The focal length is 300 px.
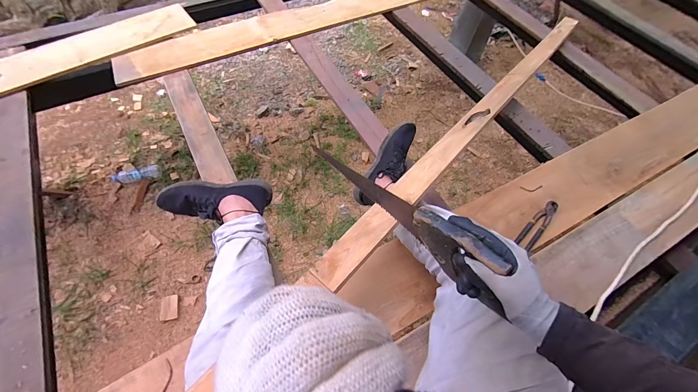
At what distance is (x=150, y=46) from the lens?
3.968 feet

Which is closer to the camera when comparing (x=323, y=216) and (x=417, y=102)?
(x=323, y=216)

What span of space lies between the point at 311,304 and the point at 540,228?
0.837 metres

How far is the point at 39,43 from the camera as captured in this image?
1.225 meters

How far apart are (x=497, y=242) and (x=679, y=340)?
68.6 centimetres

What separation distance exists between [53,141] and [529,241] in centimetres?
261.7

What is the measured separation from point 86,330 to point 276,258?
2.972 ft

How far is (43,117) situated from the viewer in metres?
1.967

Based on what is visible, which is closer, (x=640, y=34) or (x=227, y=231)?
(x=227, y=231)

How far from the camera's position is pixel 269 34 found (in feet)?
4.097

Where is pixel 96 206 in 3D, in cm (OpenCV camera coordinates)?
(-140.2, 6.1, 166.0)

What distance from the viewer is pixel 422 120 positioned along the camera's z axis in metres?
2.143

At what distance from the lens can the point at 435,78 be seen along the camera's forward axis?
7.681ft

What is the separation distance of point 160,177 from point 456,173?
1.807 m

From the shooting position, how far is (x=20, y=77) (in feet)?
3.521

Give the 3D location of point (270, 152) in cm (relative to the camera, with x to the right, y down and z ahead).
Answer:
(-50.5, -28.1, 193.0)

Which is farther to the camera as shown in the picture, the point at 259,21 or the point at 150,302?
the point at 150,302

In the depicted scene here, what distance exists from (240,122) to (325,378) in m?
2.192

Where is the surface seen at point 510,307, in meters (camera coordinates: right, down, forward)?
(0.188, 0.130, 0.349)

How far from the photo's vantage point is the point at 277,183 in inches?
71.31

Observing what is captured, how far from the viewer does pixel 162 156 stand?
6.071ft

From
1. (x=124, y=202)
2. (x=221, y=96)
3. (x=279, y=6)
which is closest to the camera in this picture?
(x=279, y=6)

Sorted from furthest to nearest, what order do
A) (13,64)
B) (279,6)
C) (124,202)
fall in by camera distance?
(124,202) > (279,6) > (13,64)
